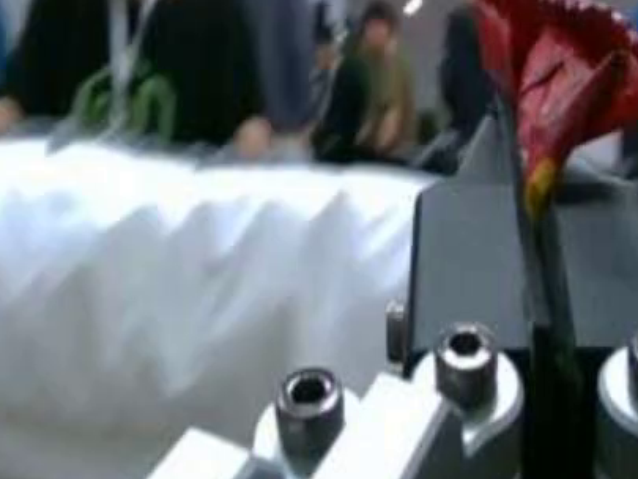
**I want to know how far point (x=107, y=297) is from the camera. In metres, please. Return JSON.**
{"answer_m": 0.622}

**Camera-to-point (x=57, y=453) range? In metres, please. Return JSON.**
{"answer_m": 0.667}

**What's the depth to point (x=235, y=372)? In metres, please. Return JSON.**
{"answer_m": 0.576}

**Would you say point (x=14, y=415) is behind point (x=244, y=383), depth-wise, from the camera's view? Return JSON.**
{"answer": true}

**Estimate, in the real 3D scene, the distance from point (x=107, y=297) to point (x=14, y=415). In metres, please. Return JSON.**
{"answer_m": 0.119}

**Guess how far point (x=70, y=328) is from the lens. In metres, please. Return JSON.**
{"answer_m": 0.637}

